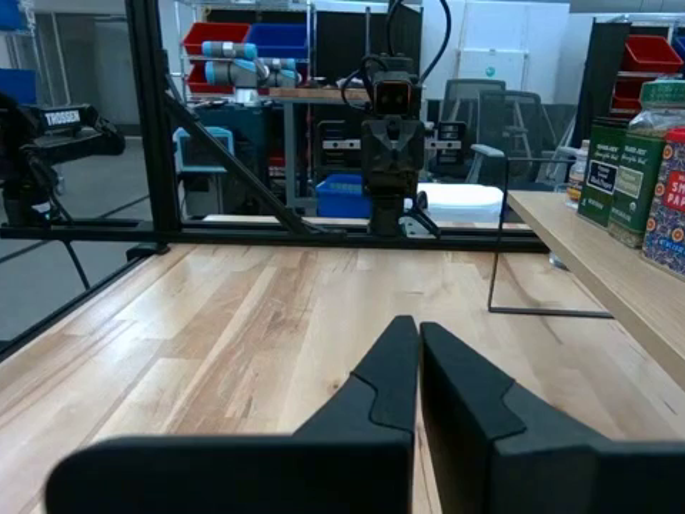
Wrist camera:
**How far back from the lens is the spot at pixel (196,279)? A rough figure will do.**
It's 64 centimeters away.

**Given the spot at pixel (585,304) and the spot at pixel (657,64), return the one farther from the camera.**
That would be the spot at pixel (657,64).

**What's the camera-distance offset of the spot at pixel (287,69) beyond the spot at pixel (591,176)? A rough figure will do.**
310 centimeters farther.

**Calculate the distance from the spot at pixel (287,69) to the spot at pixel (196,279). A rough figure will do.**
Roughly 318 centimeters in a straight line.

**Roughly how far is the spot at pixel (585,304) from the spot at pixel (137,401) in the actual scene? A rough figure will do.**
Somewhere around 51 centimeters.

